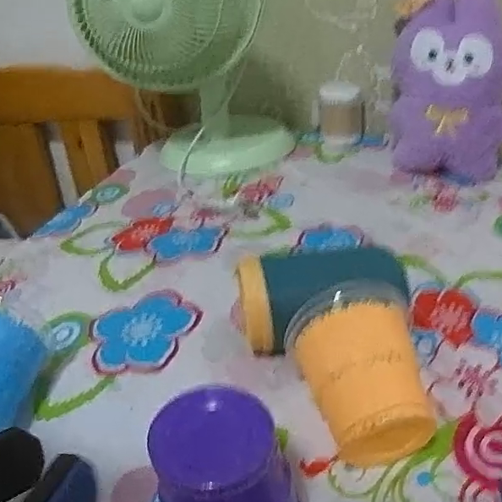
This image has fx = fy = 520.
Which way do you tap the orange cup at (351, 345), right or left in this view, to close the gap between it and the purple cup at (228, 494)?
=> Left
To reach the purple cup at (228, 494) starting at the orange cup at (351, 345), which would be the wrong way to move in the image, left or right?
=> Right
